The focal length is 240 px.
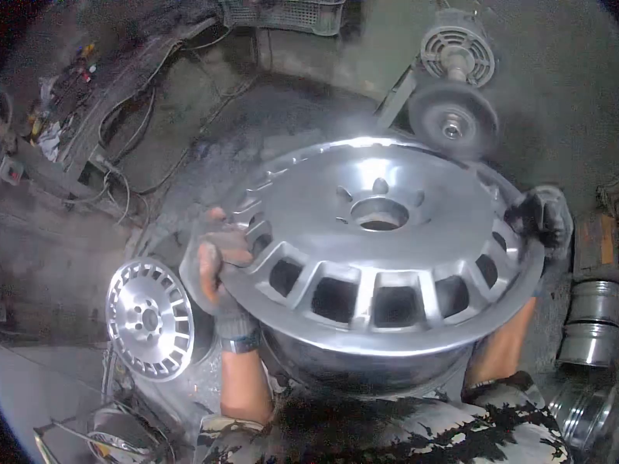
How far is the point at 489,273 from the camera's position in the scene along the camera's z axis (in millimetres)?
212

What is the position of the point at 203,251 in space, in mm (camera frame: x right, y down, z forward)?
(-103, 18, 214)

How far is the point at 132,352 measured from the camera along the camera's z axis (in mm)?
658

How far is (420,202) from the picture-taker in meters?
0.357

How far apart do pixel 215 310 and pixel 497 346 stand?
397mm

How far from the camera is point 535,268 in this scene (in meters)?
0.165

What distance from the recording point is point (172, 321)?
69.7 centimetres

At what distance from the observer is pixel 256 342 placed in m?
0.302

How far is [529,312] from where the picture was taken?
0.215 metres

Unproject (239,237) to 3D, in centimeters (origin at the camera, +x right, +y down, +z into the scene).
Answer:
(-8.3, 0.7, 27.7)

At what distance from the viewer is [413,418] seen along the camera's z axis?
0.185 metres

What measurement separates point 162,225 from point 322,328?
47.16 inches

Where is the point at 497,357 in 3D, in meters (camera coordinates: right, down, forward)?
(0.287, 0.194, 0.243)

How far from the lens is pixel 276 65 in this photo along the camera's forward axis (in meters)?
1.222
